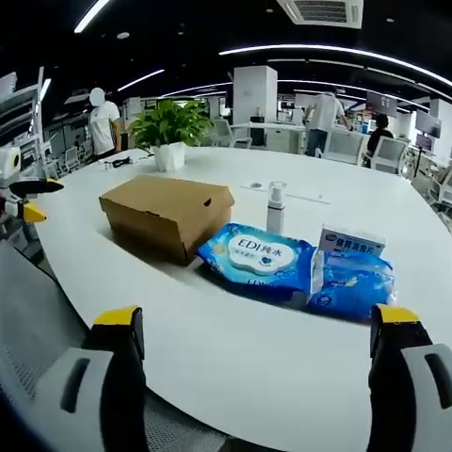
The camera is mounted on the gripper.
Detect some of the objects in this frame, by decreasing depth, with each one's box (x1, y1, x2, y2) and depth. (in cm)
1. gray mesh chair: [213, 120, 252, 149], 296.0 cm
2. black monitor: [366, 91, 397, 117], 222.2 cm
3. gray mesh chair: [371, 137, 408, 175], 200.2 cm
4. gray mesh chair: [321, 133, 365, 165], 198.2 cm
5. green potted plant: [130, 100, 213, 171], 69.3 cm
6. white spray bottle: [266, 181, 287, 234], 34.4 cm
7. white small box: [318, 224, 385, 256], 32.4 cm
8. brown cardboard box: [100, 175, 234, 265], 29.5 cm
9. blue wet wipes pack: [197, 223, 315, 300], 28.8 cm
10. blue wet wipes pack: [307, 251, 395, 322], 23.4 cm

